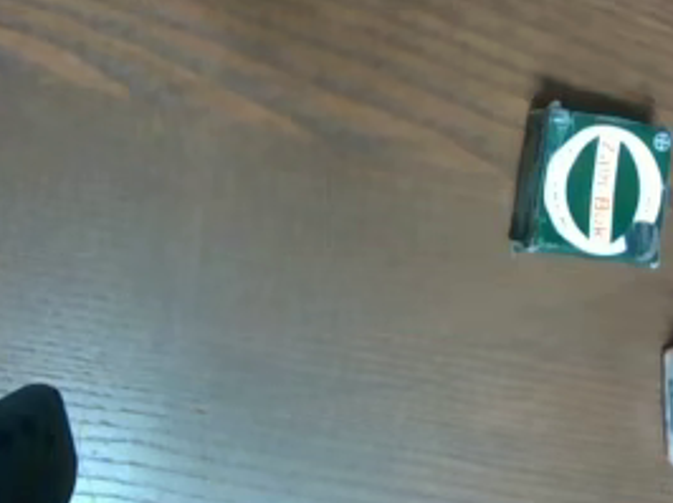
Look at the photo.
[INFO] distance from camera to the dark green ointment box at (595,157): 36.0 centimetres
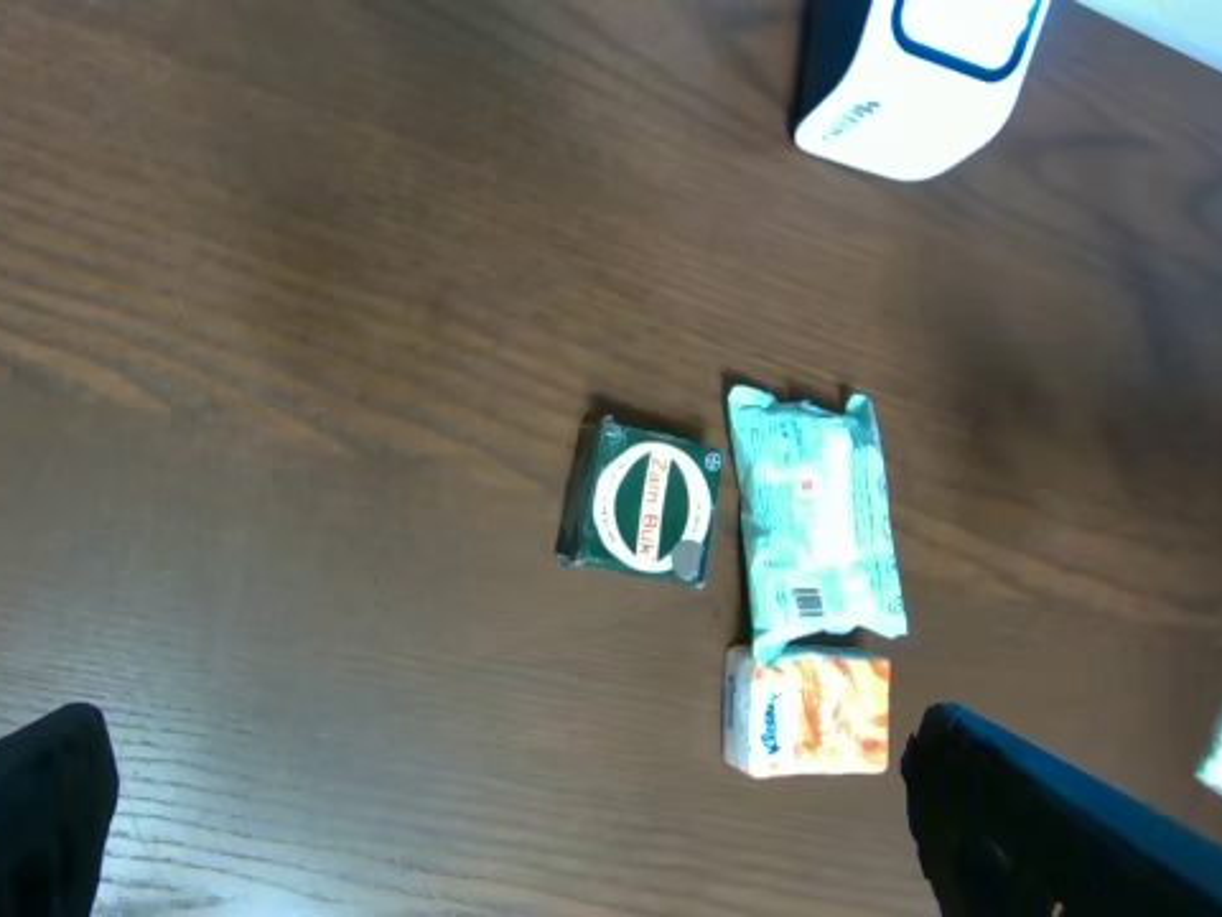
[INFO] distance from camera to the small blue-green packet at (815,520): 37.4 centimetres
